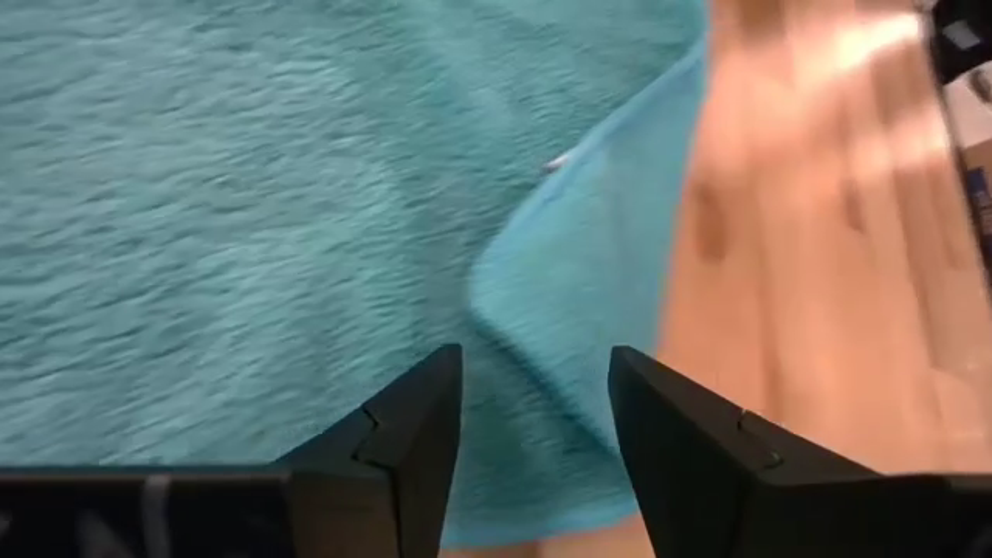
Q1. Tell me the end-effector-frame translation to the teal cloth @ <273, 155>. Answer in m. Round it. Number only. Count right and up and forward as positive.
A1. (-0.06, 0.04, 0.02)

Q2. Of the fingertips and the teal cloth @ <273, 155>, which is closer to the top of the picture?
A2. the teal cloth @ <273, 155>

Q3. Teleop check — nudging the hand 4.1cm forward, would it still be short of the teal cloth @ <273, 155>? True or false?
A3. false

